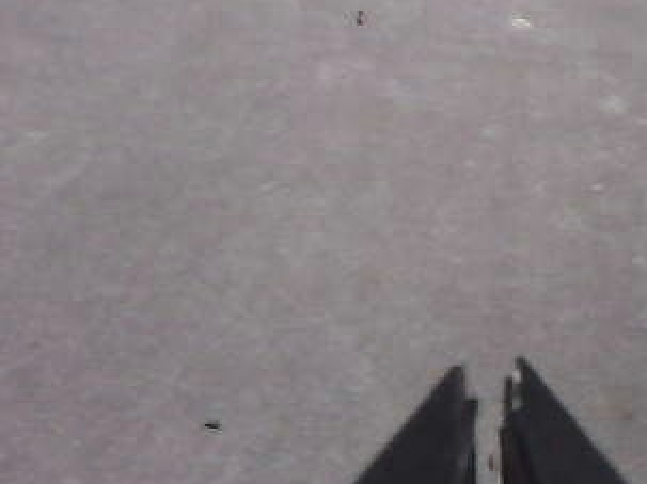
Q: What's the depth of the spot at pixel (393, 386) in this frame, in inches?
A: 10.8 inches
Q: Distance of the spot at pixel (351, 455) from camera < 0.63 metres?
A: Yes
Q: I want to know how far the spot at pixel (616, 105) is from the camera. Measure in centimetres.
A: 39.8 centimetres
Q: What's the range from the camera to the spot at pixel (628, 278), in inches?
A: 12.2 inches
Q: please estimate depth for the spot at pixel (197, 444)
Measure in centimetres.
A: 25.9 centimetres
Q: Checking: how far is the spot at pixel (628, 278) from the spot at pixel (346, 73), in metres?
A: 0.163 metres
